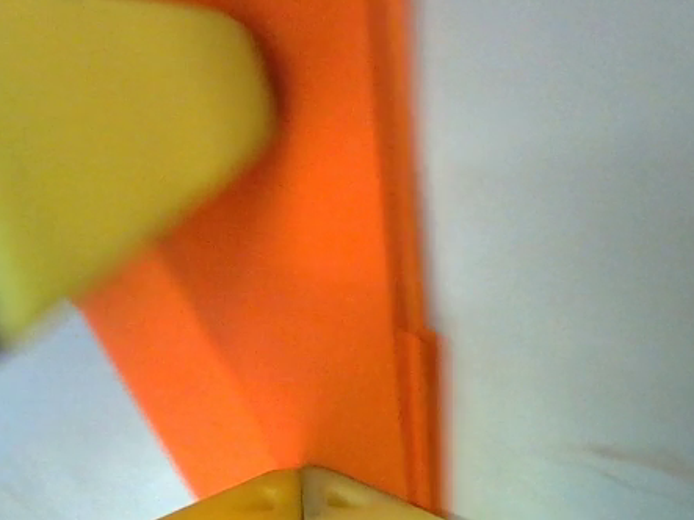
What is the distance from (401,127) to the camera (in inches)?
2.65

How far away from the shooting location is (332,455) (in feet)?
0.29

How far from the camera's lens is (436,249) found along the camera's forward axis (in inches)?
2.74

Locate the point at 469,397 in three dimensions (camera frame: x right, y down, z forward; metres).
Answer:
(0.014, 0.016, 0.072)

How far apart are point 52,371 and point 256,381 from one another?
8.1 centimetres

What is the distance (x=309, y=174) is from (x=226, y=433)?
52 millimetres

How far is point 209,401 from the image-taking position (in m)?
0.11

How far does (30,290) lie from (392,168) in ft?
0.13

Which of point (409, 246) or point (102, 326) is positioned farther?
point (102, 326)

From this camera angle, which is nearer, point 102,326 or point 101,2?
point 101,2

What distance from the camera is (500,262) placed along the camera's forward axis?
0.213 feet

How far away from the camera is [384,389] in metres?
0.08

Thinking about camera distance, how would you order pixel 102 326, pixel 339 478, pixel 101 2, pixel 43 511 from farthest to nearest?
1. pixel 43 511
2. pixel 102 326
3. pixel 339 478
4. pixel 101 2

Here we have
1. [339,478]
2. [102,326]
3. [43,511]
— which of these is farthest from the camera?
[43,511]

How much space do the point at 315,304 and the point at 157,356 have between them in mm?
45

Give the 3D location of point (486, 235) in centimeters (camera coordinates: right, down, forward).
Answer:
(1.4, -0.2, 6.5)

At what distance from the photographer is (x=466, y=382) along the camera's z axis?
7.1cm

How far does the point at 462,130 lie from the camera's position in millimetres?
64

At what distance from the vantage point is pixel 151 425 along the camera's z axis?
12.3cm

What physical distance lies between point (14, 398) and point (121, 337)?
80 mm

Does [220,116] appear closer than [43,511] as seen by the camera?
Yes

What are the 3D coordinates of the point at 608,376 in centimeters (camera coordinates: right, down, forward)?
(2.5, 1.1, 6.1)

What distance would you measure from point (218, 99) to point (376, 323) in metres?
0.03
